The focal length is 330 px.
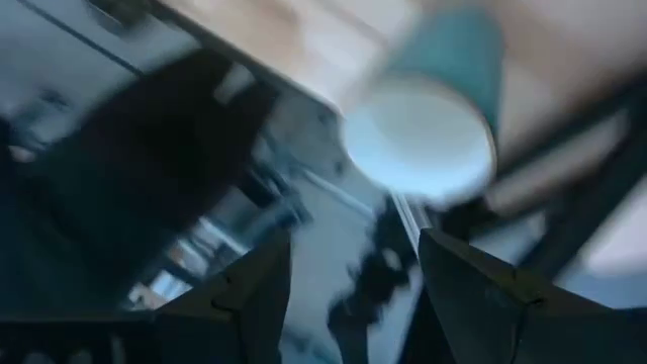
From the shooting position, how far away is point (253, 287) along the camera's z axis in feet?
0.220

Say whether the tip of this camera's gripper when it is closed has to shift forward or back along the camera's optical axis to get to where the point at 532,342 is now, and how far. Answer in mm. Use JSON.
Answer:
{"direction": "back", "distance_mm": 53}

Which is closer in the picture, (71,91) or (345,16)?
(345,16)

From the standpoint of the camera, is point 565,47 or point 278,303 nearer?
point 278,303

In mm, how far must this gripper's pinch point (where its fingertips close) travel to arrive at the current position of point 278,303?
35

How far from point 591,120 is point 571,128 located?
0.045ft

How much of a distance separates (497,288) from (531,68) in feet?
0.792

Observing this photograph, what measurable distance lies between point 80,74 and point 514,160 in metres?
2.409

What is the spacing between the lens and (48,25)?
73.10 inches

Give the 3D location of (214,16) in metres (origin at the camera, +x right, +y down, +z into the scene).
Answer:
(-0.116, -0.177, 0.344)

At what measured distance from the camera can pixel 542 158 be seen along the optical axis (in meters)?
0.286

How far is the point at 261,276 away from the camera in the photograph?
2.85 inches

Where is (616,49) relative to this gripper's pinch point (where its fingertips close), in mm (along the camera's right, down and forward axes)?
(180, -107, 103)

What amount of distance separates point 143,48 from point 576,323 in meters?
2.069

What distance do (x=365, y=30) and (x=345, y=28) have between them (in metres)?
0.019

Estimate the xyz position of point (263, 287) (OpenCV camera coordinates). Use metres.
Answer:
(-0.014, 0.023, 0.073)

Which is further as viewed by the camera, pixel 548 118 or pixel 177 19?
pixel 177 19

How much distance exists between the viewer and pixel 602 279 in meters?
0.377

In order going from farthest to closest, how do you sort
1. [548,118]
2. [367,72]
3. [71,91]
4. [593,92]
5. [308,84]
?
[71,91]
[308,84]
[367,72]
[548,118]
[593,92]

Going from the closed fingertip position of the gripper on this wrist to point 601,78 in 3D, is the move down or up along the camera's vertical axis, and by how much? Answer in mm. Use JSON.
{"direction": "up", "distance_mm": 93}

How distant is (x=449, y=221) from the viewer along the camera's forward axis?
1.104 ft

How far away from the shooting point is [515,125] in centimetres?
28.5

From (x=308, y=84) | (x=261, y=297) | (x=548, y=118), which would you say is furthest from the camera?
(x=308, y=84)

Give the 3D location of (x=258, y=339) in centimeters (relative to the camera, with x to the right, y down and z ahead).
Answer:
(-1.4, 3.4, 7.1)

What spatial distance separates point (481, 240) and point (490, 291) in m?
0.312

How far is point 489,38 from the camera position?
0.211 meters

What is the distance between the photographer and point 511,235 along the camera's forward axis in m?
0.347
